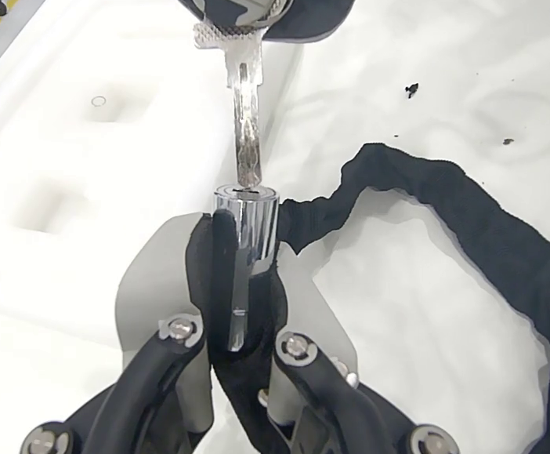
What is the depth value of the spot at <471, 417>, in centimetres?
16 cm
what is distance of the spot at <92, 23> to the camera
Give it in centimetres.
32 cm
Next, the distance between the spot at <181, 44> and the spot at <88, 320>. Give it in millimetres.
227 mm
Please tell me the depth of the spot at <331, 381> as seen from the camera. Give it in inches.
3 in
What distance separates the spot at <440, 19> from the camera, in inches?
13 in
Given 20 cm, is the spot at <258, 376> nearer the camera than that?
yes
